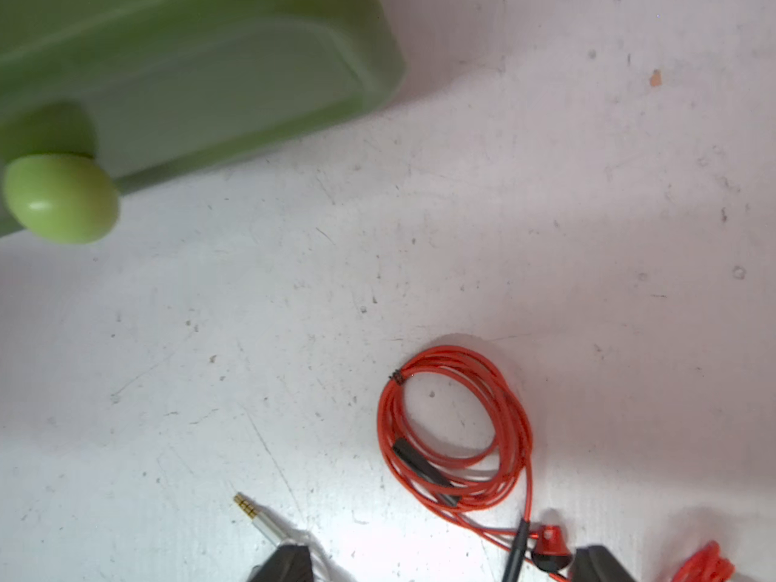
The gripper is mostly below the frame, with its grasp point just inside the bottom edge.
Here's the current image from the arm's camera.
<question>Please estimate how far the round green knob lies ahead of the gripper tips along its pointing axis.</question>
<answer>1.9 inches</answer>
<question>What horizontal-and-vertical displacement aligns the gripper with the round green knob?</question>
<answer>left: 4.1 inches, then up: 2.8 inches</answer>
